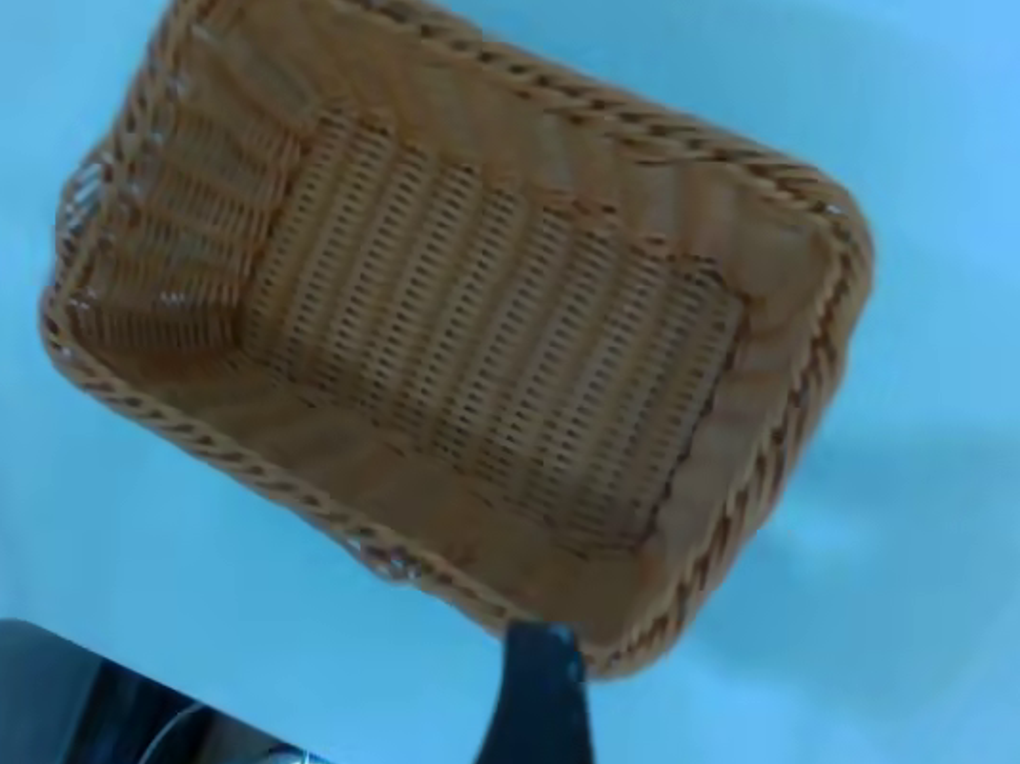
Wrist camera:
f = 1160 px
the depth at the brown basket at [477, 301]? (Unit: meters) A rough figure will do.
The depth is 0.57 m.
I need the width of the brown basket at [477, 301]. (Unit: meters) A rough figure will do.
About 0.20 m, judging by the image.
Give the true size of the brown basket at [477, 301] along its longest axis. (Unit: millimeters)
Best guess, 315 mm.
